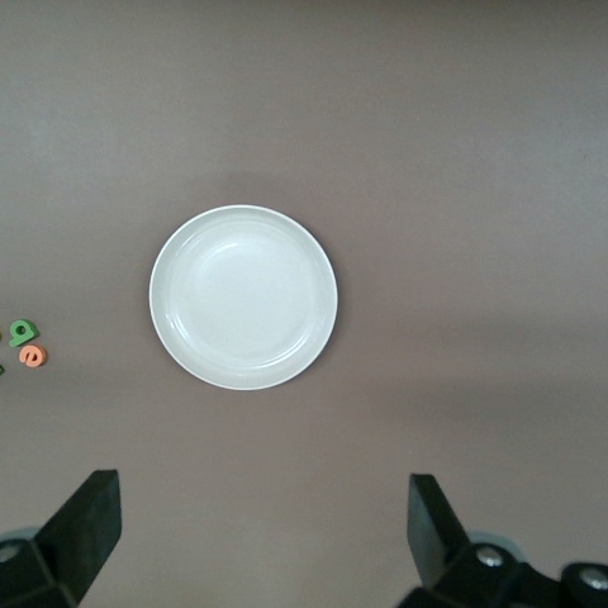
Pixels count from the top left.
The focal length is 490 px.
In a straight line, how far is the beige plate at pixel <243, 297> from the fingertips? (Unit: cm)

38.5

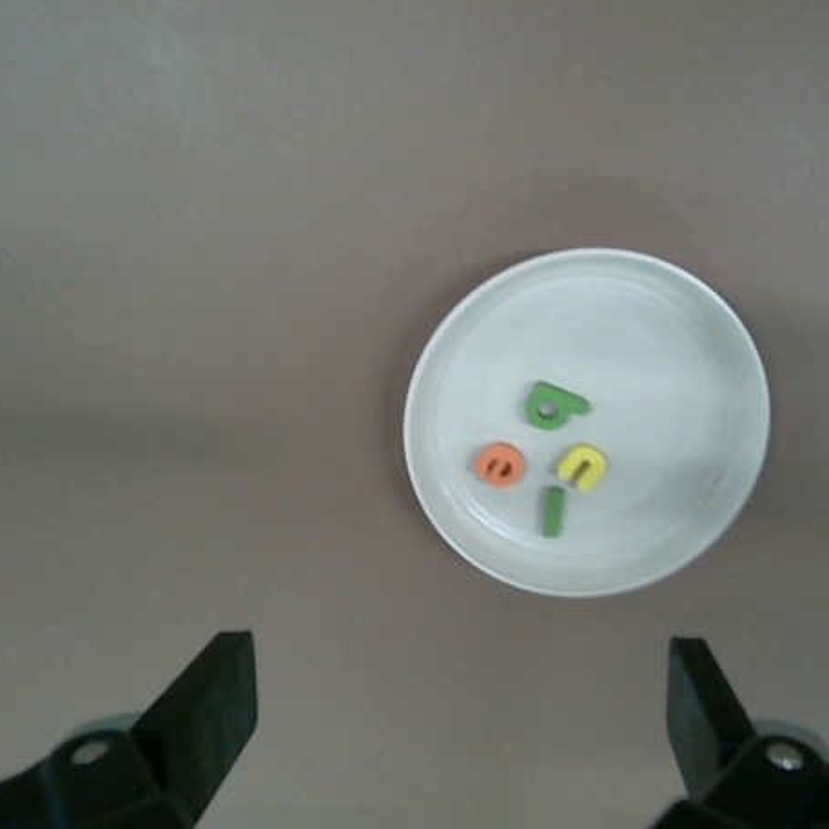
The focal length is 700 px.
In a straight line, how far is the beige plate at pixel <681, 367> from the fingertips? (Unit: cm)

26.2

